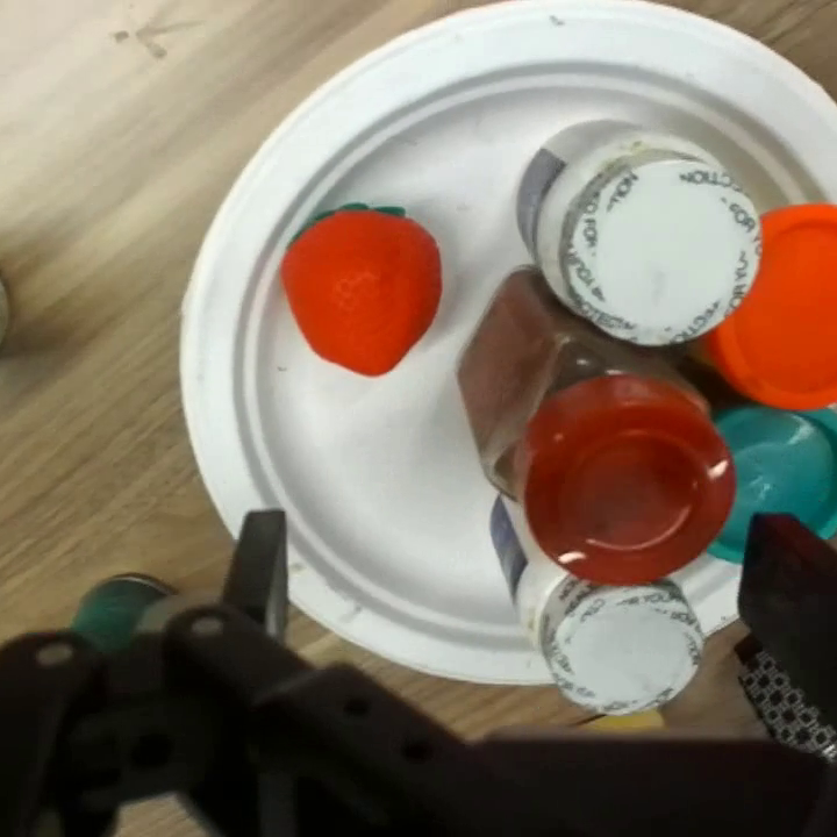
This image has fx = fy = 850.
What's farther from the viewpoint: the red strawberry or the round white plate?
the round white plate
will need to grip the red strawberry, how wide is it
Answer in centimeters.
4.5 centimeters
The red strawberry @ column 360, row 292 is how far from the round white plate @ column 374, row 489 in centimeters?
8.9 centimeters
